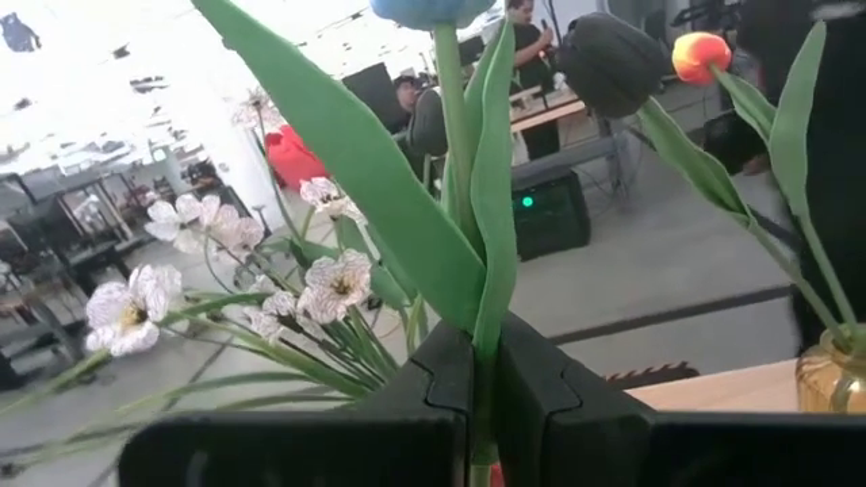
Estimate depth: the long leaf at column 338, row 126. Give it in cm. 9
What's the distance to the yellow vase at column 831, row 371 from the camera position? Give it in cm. 25
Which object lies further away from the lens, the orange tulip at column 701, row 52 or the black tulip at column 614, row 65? orange tulip
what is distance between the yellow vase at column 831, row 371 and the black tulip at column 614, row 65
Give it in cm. 22
